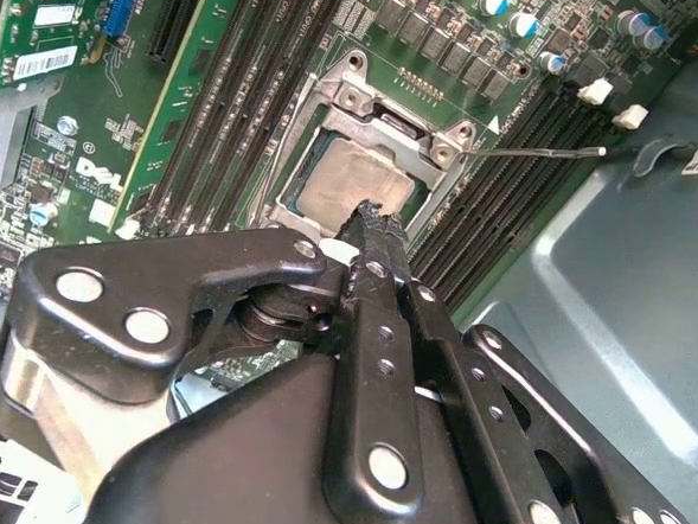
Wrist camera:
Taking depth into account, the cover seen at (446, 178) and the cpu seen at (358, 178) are 41 mm apart.
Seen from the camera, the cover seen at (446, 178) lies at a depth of 214 mm.
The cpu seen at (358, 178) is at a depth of 205 mm.
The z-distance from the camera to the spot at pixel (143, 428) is 64 mm.
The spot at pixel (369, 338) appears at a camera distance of 87 mm.
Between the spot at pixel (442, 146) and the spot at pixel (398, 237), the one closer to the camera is the spot at pixel (398, 237).
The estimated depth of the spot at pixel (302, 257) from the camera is 108 mm.
